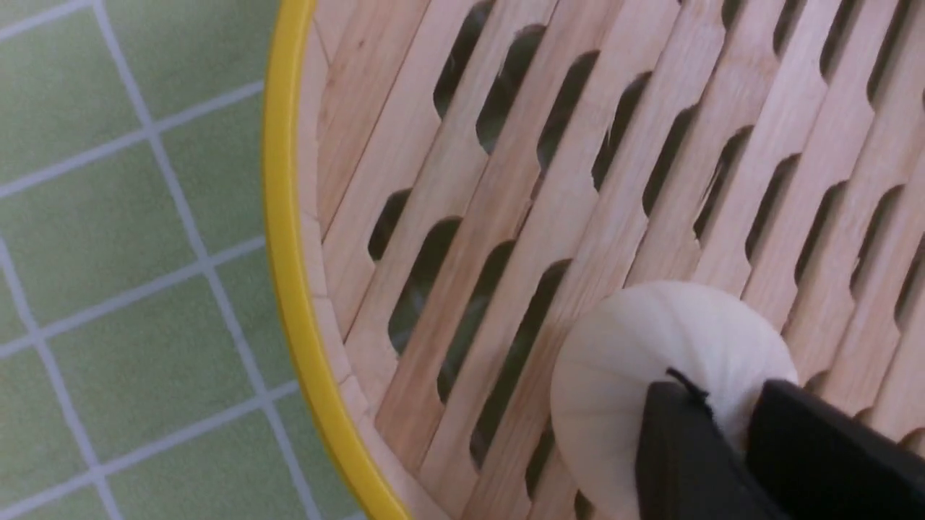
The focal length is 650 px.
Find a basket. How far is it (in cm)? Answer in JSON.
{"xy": [538, 152], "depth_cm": 15.3}
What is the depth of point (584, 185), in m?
0.153
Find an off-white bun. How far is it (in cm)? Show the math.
Pixel: (669, 323)
Edge pixels: (558, 447), (762, 317)
Apparent size = √((762 - 558)² + (447 - 317)²) = 242 px
Physical size ≈ 4.8 cm
Depth = focal length · physical size / apparent size = 650 · 4.8 / 242 = 12.9 cm
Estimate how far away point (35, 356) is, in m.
0.176
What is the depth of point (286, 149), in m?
0.119
